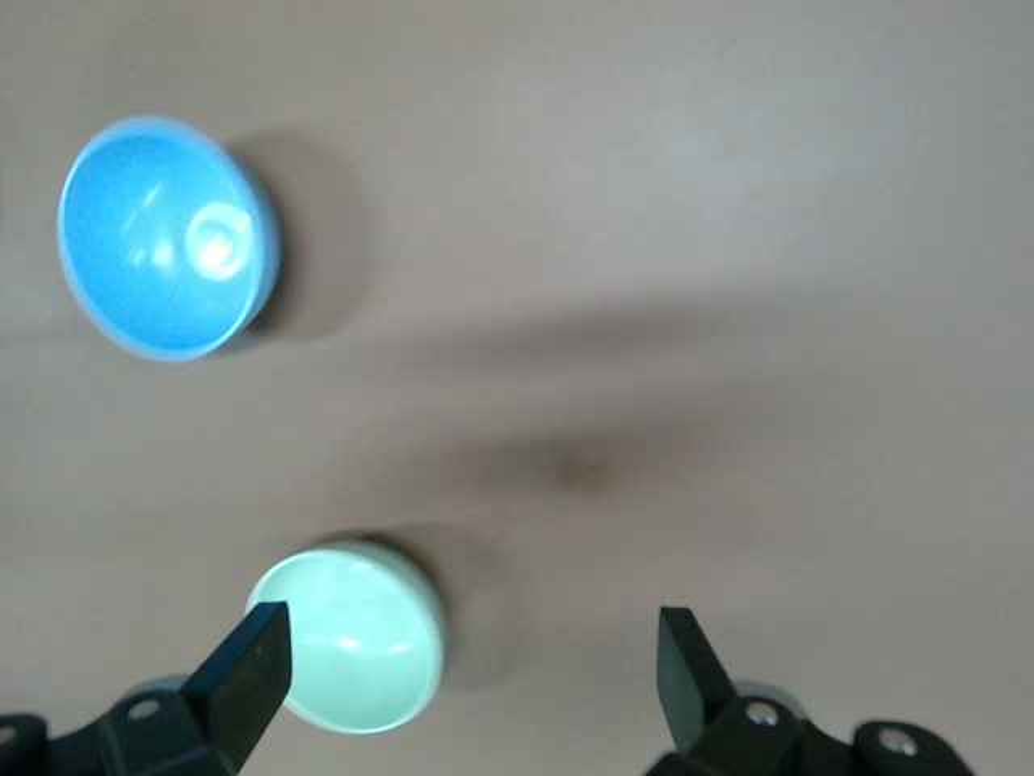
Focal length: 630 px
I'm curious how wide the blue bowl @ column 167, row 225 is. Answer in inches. 5.3 inches
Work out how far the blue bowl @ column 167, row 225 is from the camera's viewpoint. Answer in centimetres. 39.7 centimetres
